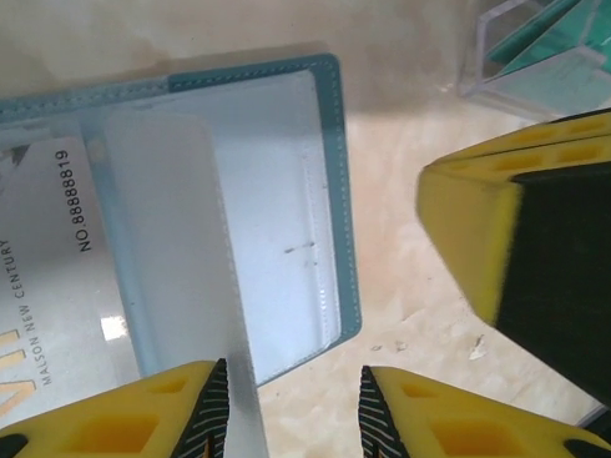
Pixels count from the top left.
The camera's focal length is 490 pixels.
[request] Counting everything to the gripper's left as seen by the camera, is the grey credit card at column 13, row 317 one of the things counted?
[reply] Yes
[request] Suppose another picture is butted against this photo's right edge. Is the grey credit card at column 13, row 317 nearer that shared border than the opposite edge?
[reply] No
